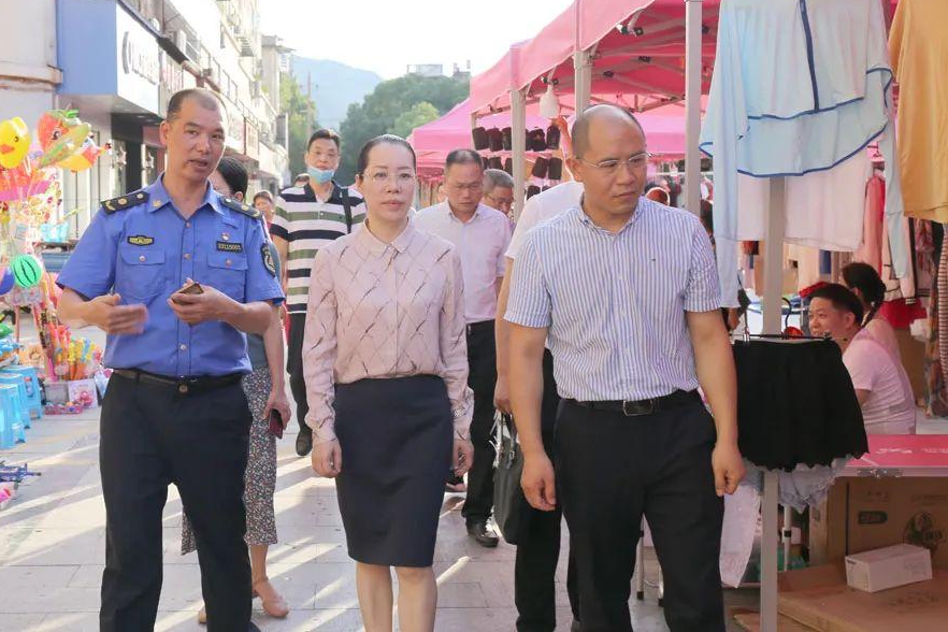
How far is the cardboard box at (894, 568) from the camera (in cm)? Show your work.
Opposite edges: (845, 578), (931, 559)
Physical span ~ 36.2 cm
Span in the image = sqrt((931 - 845)**2 + (578 - 559)**2) = 88 px
Focal length ~ 1080 px
Distance = focal length * physical span / span in the image = 1080 * 36.2 / 88 = 444.3 cm
